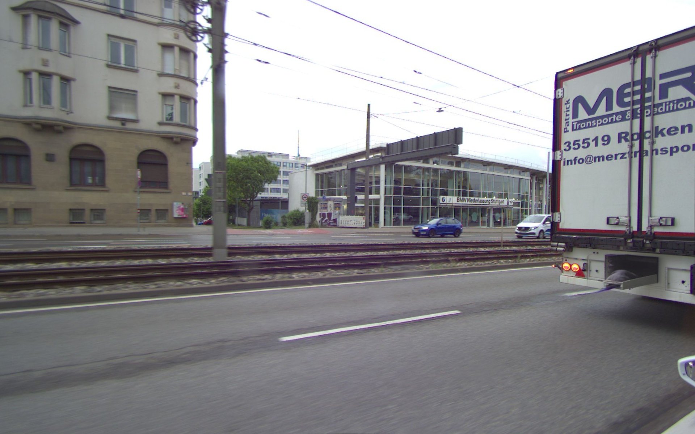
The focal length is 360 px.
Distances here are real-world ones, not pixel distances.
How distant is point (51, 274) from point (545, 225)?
960cm

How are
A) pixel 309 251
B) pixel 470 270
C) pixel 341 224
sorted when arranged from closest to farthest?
pixel 470 270 < pixel 309 251 < pixel 341 224

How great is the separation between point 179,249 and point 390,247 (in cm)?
801

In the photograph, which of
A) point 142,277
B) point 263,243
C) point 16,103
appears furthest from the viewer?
point 16,103

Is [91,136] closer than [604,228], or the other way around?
[604,228]

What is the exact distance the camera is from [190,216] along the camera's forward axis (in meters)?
25.8

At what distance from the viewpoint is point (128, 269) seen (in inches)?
323

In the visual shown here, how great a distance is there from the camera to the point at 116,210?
23337 millimetres

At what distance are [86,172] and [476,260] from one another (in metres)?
24.1

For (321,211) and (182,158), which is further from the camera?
(321,211)

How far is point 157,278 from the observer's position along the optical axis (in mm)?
7391

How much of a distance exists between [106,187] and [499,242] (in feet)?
78.3

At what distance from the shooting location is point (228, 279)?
7.24 metres

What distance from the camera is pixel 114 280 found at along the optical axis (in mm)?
7159

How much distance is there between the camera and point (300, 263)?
30.4 feet

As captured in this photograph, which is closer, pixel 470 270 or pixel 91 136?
pixel 470 270

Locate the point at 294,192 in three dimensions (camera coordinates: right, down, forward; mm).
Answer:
(-8479, -3965, 54331)

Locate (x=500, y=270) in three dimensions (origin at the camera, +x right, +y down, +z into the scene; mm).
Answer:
(4261, 1400, 10134)

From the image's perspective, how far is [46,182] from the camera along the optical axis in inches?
845

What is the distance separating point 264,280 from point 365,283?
2199 mm

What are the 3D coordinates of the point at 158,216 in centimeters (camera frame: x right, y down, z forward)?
(-1345, -19, 2494)

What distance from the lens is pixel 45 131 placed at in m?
21.3

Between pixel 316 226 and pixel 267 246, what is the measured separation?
1649 centimetres
